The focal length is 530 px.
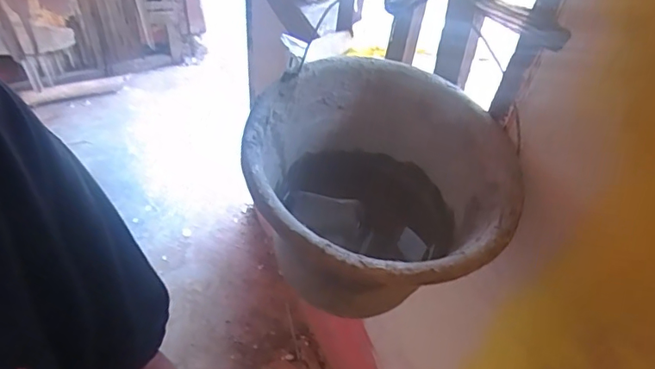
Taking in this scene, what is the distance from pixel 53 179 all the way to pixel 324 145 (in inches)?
13.43

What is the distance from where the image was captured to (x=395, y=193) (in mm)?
609

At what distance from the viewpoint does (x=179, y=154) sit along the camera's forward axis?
6.553 feet

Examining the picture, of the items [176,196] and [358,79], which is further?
[176,196]

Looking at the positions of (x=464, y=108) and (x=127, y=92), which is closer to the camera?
(x=464, y=108)

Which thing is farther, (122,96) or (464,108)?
(122,96)

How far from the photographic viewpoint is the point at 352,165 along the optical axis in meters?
0.613

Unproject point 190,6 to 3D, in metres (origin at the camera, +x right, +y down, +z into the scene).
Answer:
(-0.511, -0.665, 1.986)

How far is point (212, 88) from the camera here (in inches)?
86.16

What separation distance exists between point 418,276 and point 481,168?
0.198m

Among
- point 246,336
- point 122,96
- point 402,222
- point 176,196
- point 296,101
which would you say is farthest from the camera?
point 122,96

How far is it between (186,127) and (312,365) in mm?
1072

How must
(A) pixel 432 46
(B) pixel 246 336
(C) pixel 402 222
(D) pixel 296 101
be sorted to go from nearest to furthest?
1. (D) pixel 296 101
2. (C) pixel 402 222
3. (A) pixel 432 46
4. (B) pixel 246 336

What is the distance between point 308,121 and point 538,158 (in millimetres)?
229

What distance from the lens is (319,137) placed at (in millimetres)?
578

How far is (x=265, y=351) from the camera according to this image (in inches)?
58.72

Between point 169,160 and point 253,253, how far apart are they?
0.544m

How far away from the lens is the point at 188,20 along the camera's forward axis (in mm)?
2023

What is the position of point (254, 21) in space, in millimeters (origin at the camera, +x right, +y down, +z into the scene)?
(-153, -341, 1113)

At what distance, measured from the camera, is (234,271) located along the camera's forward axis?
1621 mm

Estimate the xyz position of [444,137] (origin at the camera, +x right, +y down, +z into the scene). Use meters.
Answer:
(0.123, -0.050, 0.561)

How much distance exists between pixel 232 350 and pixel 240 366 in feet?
0.170

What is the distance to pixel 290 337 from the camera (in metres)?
1.511
